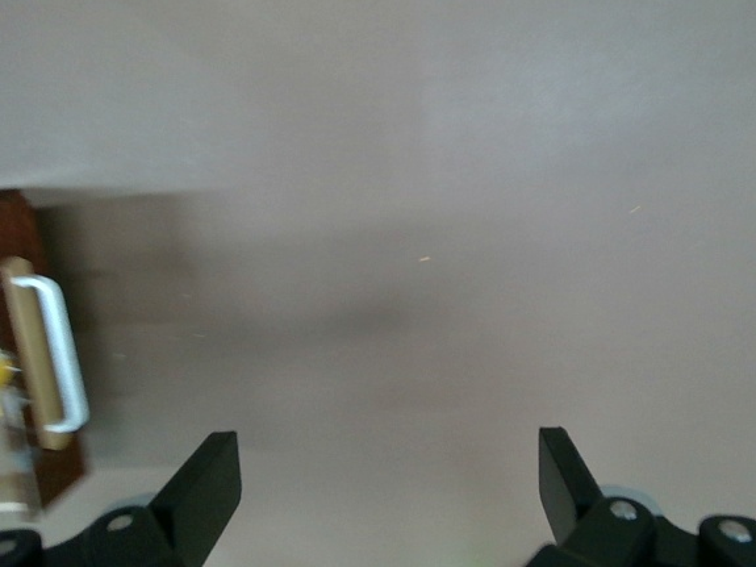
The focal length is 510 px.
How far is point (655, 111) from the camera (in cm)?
55.2
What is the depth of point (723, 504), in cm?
63.1
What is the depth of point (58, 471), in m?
0.562
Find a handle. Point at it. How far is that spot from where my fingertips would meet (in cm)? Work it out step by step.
Where the fingertips would meet: at (390, 438), depth ≈ 16.4 cm
Handle: at (54, 311), depth ≈ 52.1 cm
Ahead = object depth − fingertip depth = 52.1 − 16.4 = 35.7 cm
Right of the fingertips ≈ -37.1 cm
Down from the fingertips ≈ 0.0 cm
Total distance = √(ahead² + right² + down²) = √(35.7² + (-37.1)² + 0.0²) = 51.5 cm
